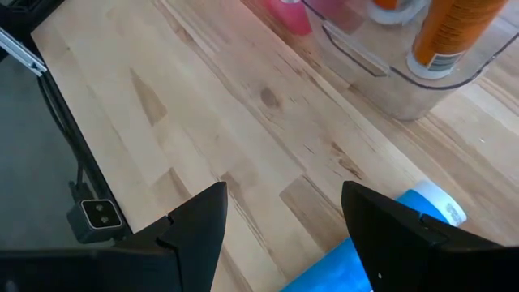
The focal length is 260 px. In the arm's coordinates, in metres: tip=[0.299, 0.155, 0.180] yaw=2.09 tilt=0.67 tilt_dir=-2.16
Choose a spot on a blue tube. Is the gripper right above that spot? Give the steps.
Blue tube: at (337, 275)
Going straight down, the gripper lands at: (330, 201)
Gap right in the picture ~ 0.007 m
Gap up in the picture ~ -0.064 m
Picture right, in the arm's axes = (cos(yaw), sin(yaw)) = (cos(2.09), sin(2.09)) = (-0.496, 0.868)
Picture up, in the arm's axes = (-sin(yaw), cos(yaw)) = (-0.868, -0.496)
Move = gap right * picture right + gap up * picture up = 0.007 * (-0.496, 0.868) + (-0.064) * (-0.868, -0.496) = (0.052, 0.038) m
New position = tip + move = (0.299, 0.155) + (0.052, 0.038) = (0.351, 0.193) m
Distance to move = sqrt(0.052**2 + 0.038**2) = 0.064 m
Lined up (within 0.02 m)? 0.064 >= 0.02, so no
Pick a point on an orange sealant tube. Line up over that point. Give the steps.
Orange sealant tube: at (458, 19)
Going straight down, the gripper lands at: (330, 201)
Gap right in the picture ~ 0.106 m
Gap up in the picture ~ 0.126 m
Picture right, in the arm's axes = (cos(yaw), sin(yaw)) = (cos(2.09), sin(2.09)) = (-0.496, 0.868)
Picture up, in the arm's axes = (-sin(yaw), cos(yaw)) = (-0.868, -0.496)
Move = gap right * picture right + gap up * picture up = 0.106 * (-0.496, 0.868) + 0.126 * (-0.868, -0.496) = (-0.162, 0.030) m
New position = tip + move = (0.299, 0.155) + (-0.162, 0.030) = (0.137, 0.185) m
Distance to move = sqrt((-0.162)**2 + 0.030**2) = 0.165 m
Already lined up (within 0.02 m)? 0.165 >= 0.02, so no
